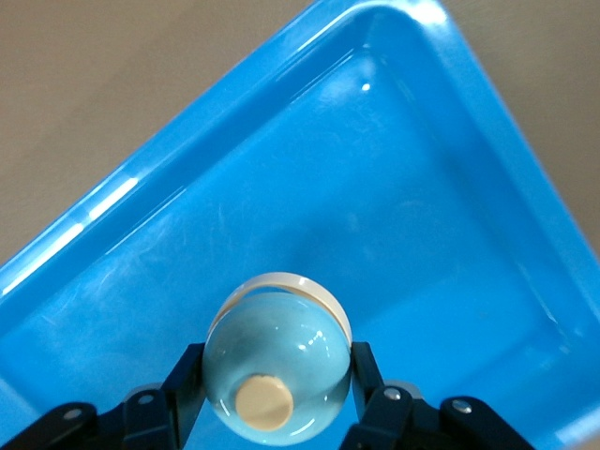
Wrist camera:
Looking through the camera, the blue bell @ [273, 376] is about 11.7 cm away.
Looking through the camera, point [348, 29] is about 15.7 cm away.
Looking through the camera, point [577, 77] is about 19.1 cm away.
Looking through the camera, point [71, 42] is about 18.2 cm away.
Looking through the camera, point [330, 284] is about 21.0 cm away.
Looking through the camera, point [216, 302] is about 21.1 cm away.
